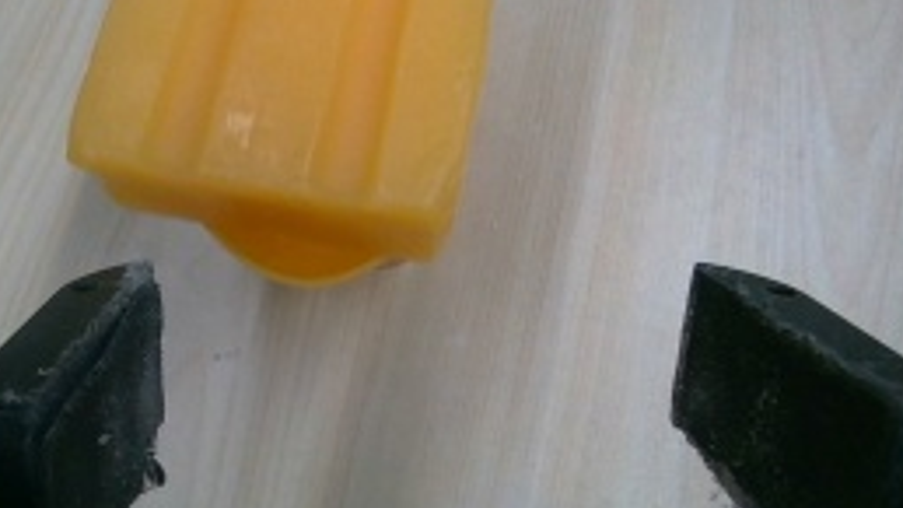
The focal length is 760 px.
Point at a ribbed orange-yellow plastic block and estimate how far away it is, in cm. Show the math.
Position in the image: (285, 85)
Opposite edges: (106, 19), (480, 74)
Span in pixels = √((480 - 106)² + (74 - 19)²) = 378 px
True span ≈ 6.9 cm
Distance = focal length · true span / span in pixels = 760 · 6.9 / 378 = 13.9 cm
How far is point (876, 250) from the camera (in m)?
0.21
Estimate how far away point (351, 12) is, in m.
0.14
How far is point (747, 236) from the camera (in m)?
0.21
